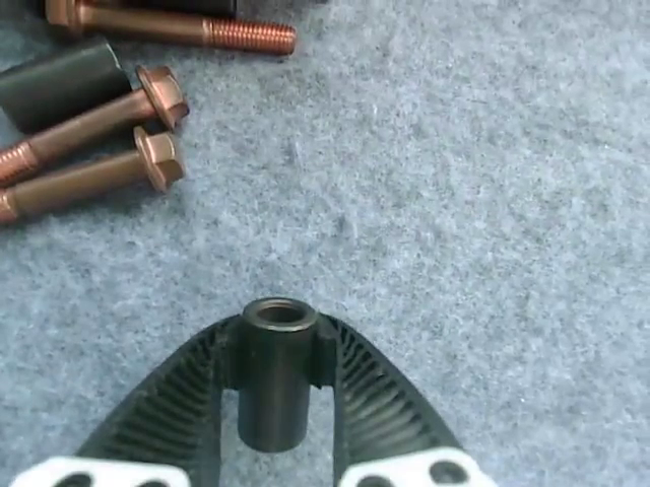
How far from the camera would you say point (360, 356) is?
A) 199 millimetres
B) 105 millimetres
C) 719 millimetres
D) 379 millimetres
B)

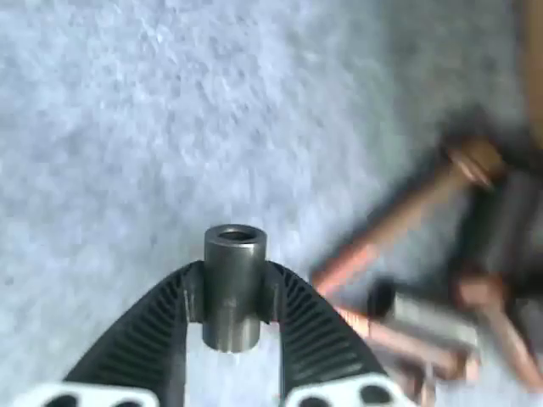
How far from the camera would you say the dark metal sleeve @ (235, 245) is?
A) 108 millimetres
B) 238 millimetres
A)

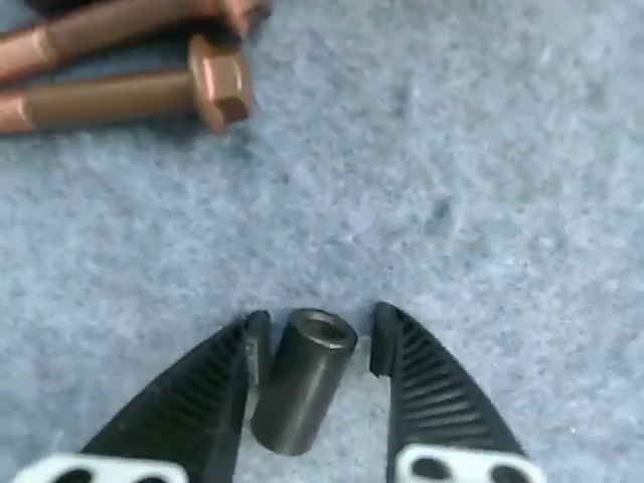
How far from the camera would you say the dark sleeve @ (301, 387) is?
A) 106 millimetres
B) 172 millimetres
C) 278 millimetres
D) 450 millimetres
A)

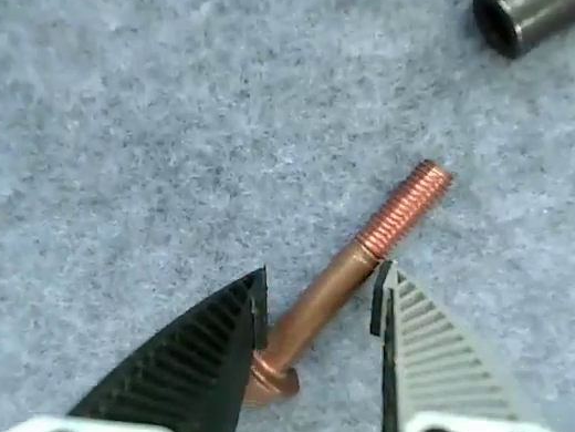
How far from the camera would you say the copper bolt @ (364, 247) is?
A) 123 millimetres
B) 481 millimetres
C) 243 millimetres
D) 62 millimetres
A)

